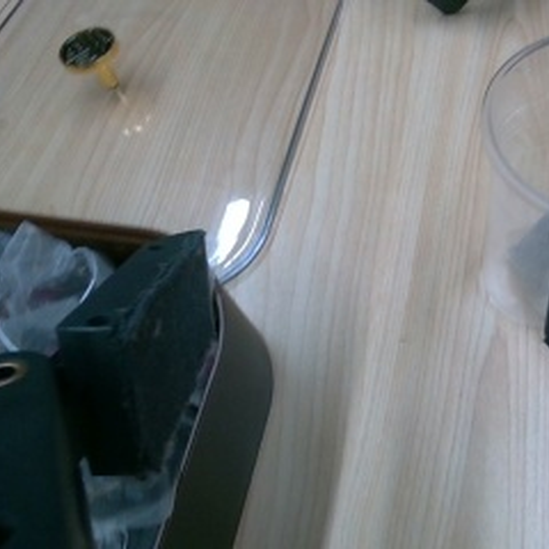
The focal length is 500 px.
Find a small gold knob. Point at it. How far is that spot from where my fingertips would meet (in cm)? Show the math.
Where the fingertips would meet: pixel (369, 253), depth: about 10.8 cm
Small gold knob: pixel (90, 49), depth: about 27.3 cm
Ahead = object depth - fingertip depth = 27.3 - 10.8 = 16.5 cm
Right of the fingertips: about -14.7 cm
Down from the fingertips: about -12.0 cm
Straight-line distance = sqrt(ahead^2 + right^2 + down^2) = sqrt(16.5^2 + (-14.7)^2 + (-12.0)^2) = 25.1 cm
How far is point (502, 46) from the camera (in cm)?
28.1
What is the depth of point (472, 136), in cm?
25.5
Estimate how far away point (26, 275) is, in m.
0.162
